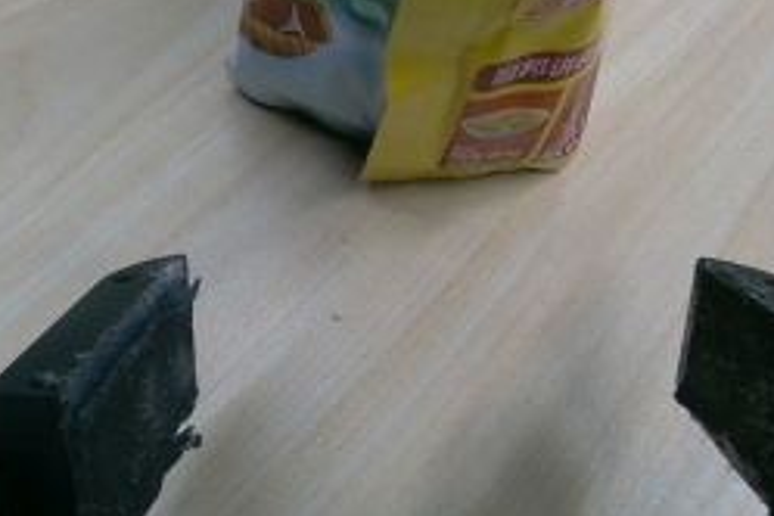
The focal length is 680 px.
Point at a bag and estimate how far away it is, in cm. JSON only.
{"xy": [427, 7], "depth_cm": 10.1}
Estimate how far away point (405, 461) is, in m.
0.12
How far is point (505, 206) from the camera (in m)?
0.14
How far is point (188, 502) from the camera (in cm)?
10.9
